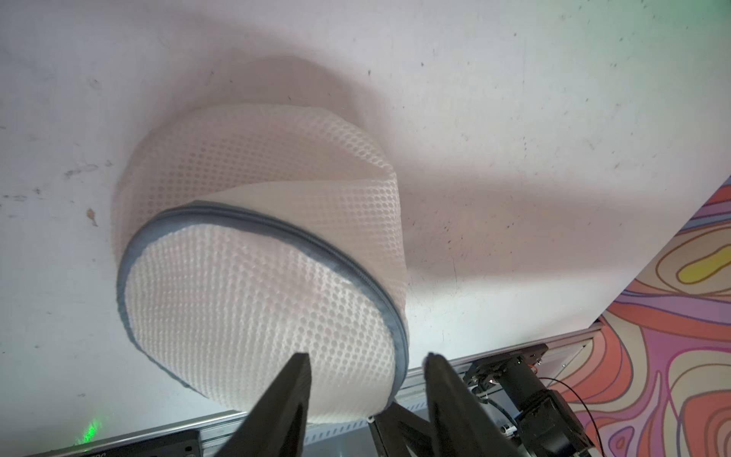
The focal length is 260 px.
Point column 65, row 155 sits 0.127 m from the camera.
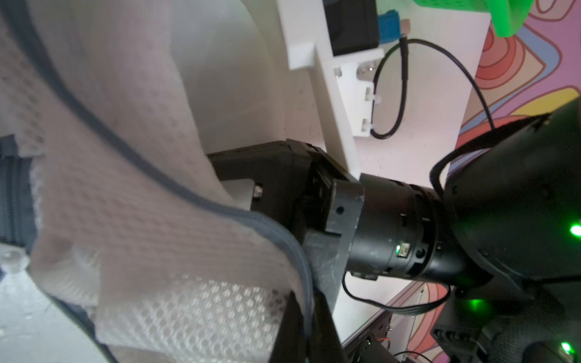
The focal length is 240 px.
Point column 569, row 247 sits 0.084 m from the camera.
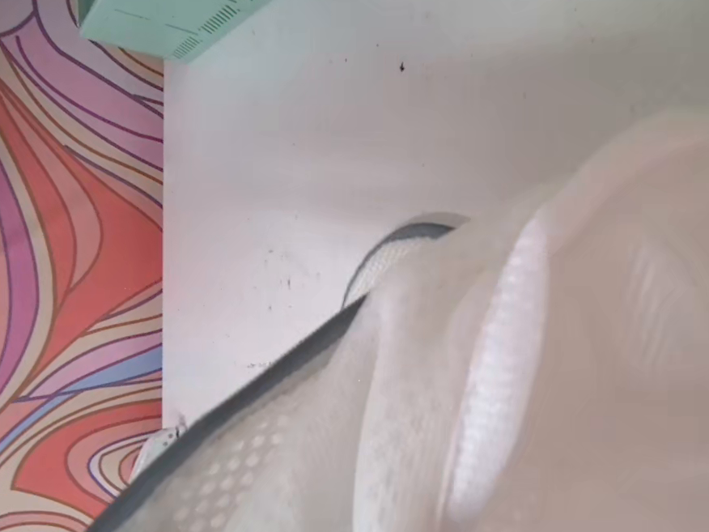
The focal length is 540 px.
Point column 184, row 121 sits 0.568 m from the camera.
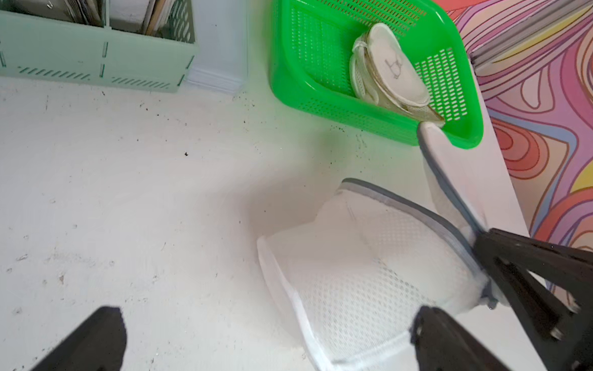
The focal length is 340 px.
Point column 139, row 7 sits 0.320 m from the camera.
